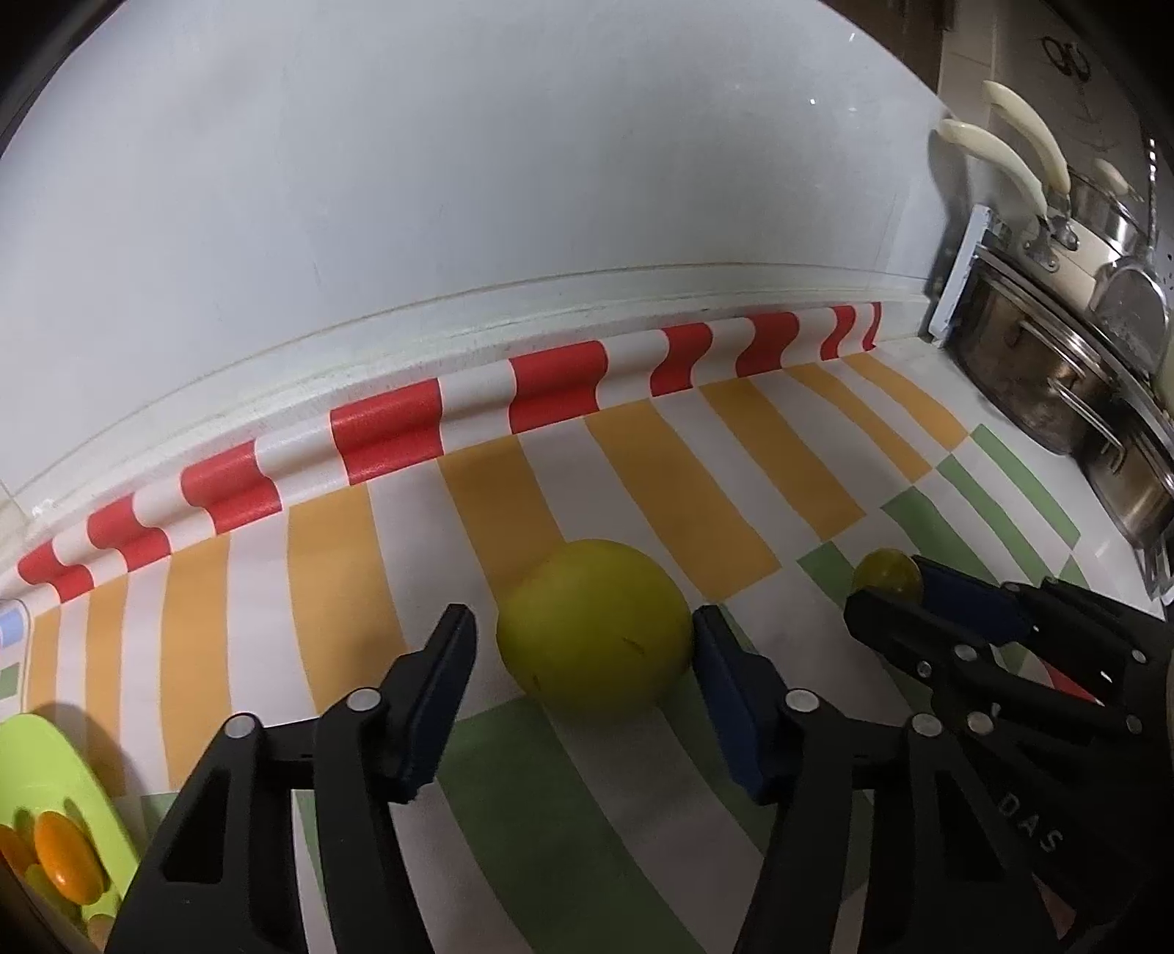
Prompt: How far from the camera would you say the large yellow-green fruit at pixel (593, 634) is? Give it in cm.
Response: 9.6

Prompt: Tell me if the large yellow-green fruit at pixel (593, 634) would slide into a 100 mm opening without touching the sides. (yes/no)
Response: Yes.

